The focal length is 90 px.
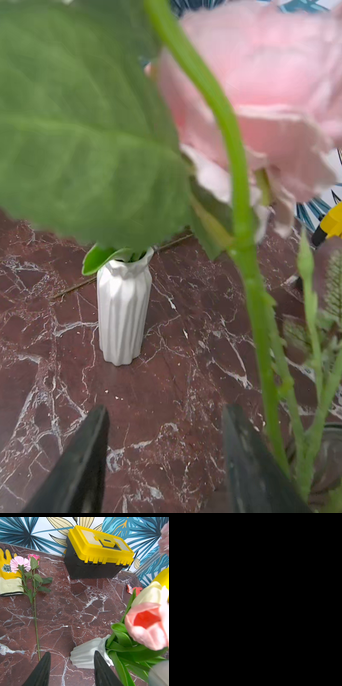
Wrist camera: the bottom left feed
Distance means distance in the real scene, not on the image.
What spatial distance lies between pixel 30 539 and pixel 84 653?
56.3cm

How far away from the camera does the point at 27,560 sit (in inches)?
13.85

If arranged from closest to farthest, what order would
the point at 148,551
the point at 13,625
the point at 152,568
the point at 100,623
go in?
the point at 13,625 < the point at 100,623 < the point at 148,551 < the point at 152,568

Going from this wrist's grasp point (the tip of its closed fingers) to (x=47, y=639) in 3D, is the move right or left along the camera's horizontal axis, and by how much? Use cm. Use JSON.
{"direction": "left", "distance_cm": 11.4}

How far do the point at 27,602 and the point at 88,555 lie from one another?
297 mm

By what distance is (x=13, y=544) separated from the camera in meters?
0.452

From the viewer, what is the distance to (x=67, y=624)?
1.205ft

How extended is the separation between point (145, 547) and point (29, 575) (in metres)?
0.810

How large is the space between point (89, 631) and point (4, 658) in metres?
0.290

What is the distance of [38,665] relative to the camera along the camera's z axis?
0.229 feet

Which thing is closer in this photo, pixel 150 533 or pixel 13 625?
pixel 13 625

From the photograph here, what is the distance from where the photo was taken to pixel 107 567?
0.520 m

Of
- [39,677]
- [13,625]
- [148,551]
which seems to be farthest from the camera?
[148,551]

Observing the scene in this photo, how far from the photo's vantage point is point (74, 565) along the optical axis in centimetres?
44.6

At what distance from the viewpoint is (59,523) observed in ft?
1.491

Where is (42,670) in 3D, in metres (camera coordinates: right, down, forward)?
(-0.031, 0.048, 0.066)

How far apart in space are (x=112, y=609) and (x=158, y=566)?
22.85 inches

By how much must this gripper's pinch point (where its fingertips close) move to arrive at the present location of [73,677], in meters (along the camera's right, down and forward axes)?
(-0.024, 0.173, 0.198)

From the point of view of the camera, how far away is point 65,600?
418mm

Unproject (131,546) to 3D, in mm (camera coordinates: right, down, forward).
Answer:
(317, -356, 707)

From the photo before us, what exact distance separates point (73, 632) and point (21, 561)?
0.328 meters

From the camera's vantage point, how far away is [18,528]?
1.351ft

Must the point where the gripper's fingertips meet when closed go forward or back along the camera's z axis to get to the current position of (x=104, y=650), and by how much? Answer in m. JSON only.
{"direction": "forward", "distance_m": 0.107}

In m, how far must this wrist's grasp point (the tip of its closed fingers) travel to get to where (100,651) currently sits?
0.136

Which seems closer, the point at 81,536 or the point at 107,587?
the point at 81,536

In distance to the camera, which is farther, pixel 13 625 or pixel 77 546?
pixel 77 546

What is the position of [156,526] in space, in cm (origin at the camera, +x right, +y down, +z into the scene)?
(43.1, -42.6, 63.7)
